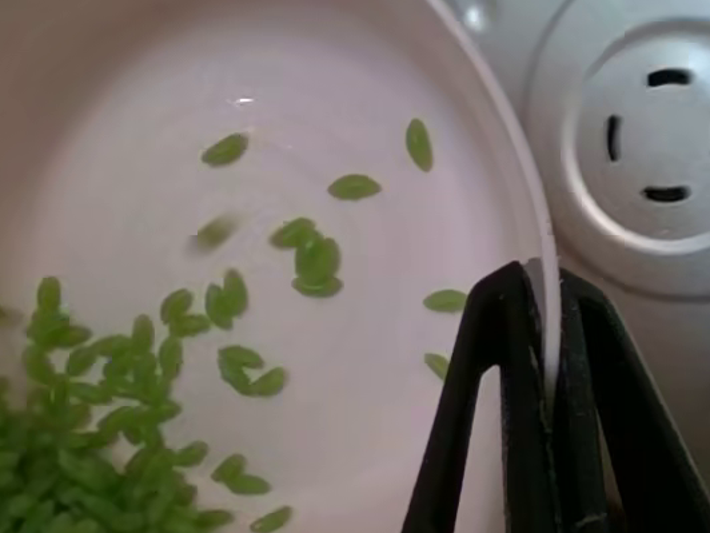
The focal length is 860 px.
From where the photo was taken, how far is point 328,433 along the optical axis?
175 millimetres

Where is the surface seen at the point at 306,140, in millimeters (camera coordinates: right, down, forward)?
(-9, -23, 166)

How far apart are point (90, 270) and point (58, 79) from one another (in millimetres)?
38

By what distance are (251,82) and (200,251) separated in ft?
0.116

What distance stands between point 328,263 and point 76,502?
0.068m

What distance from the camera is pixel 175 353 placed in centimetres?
18.1

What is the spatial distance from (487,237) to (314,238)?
0.116ft

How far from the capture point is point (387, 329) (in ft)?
0.553

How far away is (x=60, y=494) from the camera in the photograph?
17.4 cm

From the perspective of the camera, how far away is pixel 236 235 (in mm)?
175

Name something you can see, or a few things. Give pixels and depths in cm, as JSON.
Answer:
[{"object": "small pink bowl", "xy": [106, 119], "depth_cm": 17.4}]

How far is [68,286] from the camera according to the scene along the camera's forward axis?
183mm

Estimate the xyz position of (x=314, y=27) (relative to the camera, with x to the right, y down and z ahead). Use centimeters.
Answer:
(-0.7, -4.1, 15.5)

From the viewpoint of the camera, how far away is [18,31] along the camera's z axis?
0.519 feet

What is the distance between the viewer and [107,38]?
164mm
